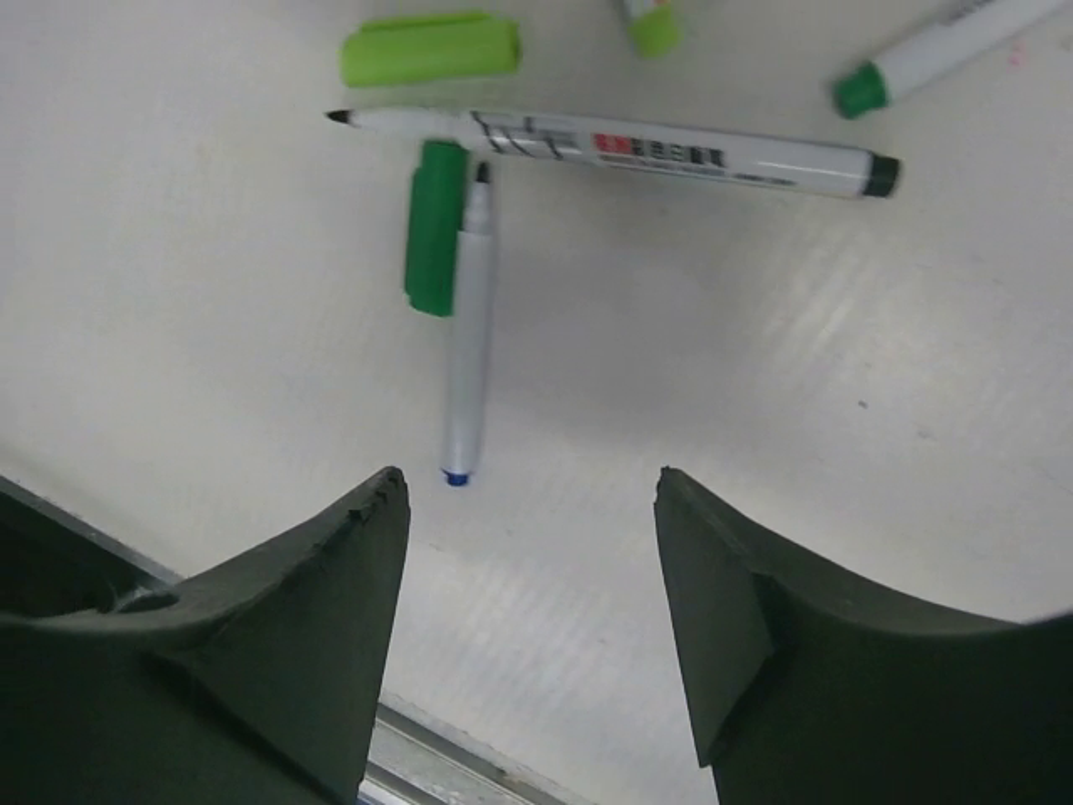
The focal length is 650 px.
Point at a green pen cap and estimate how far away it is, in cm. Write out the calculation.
Position in the image: (475, 42)
Edges: (341, 56), (519, 39)
Apparent size = sqrt((519 - 341)^2 + (56 - 39)^2) = 179 px
Real size ≈ 4.2 cm
Depth = focal length * real size / apparent size = 650 * 4.2 / 179 = 15.3 cm
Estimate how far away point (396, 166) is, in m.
0.17
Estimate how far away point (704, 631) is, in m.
0.11
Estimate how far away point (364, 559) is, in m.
0.11
